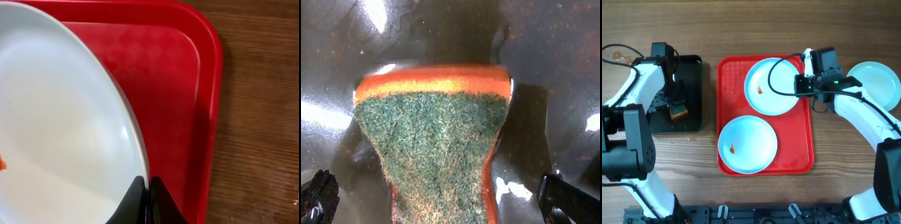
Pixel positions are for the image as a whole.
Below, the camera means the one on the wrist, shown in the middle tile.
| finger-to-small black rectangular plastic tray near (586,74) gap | 0.08m |
